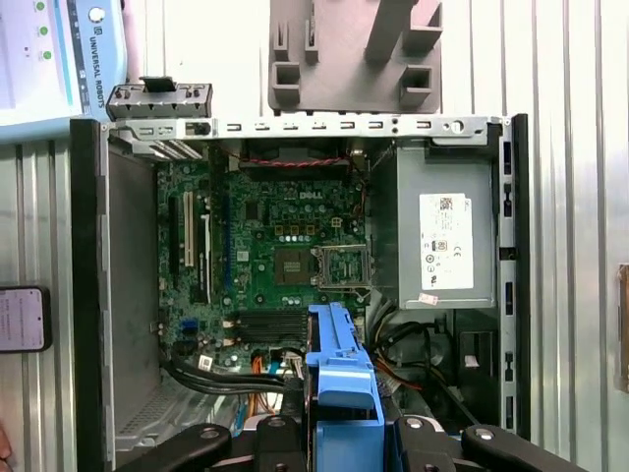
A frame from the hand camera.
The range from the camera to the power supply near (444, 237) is 0.317 m.
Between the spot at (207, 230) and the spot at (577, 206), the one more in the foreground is the spot at (207, 230).
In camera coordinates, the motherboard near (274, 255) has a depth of 0.456 m.
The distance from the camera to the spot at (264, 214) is 0.456 m.
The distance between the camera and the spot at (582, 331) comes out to 0.475 m.
